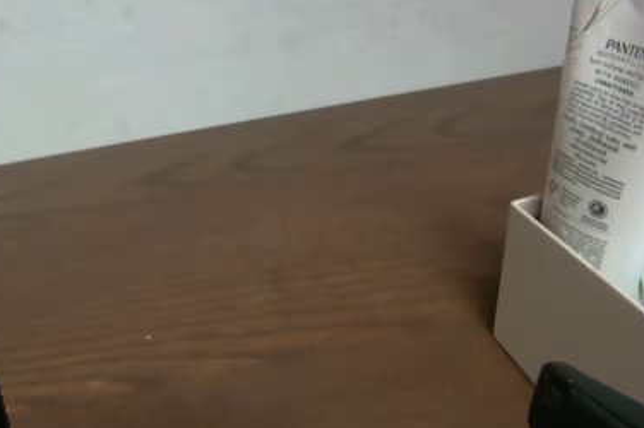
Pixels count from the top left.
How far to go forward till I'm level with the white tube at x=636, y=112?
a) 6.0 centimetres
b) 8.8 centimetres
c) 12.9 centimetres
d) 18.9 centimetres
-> c
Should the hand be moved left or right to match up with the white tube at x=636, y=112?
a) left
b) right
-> b
